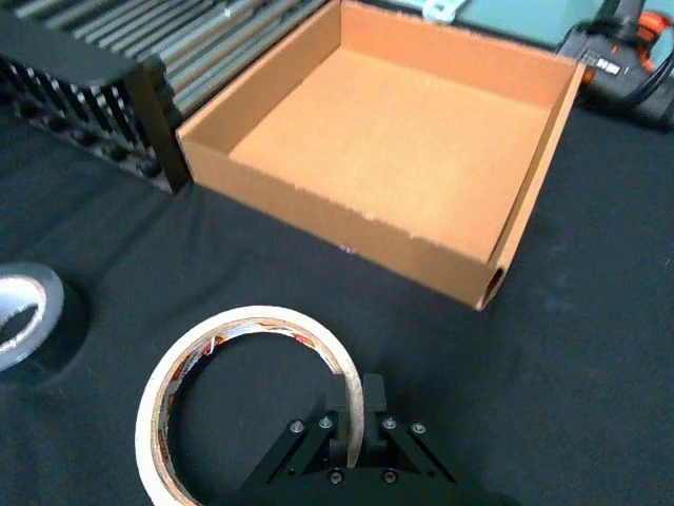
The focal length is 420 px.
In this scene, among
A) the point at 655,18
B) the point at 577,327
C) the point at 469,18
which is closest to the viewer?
the point at 577,327

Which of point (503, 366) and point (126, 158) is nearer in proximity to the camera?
point (503, 366)

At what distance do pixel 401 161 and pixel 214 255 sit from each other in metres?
0.14

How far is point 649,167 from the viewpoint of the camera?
0.927 feet

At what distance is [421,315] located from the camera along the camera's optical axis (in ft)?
0.72

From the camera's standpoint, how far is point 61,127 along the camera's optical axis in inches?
11.86

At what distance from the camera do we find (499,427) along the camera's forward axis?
0.615ft

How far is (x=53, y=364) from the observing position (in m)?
0.20

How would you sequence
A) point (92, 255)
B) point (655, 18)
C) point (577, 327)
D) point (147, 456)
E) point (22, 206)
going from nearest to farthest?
point (147, 456) → point (577, 327) → point (92, 255) → point (22, 206) → point (655, 18)

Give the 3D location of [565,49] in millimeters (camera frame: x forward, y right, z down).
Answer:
(300, 165, -154)

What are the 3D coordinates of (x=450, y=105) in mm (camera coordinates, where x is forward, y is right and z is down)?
(321, 86, -119)

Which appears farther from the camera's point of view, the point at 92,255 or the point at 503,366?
the point at 92,255

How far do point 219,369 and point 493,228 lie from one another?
0.18 metres

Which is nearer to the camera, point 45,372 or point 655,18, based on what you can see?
point 45,372

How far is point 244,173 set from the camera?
0.24 meters

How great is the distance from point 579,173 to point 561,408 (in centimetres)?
16.6

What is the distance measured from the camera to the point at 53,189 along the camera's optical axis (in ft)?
0.90

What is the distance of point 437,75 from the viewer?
34.4 centimetres

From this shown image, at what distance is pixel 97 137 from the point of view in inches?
11.27

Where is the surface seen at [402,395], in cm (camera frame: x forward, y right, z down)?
(19.6, 3.0, 6.5)

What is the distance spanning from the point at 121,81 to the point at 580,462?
0.28 m

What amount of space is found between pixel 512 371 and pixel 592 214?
0.410 ft

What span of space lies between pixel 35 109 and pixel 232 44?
0.552 feet
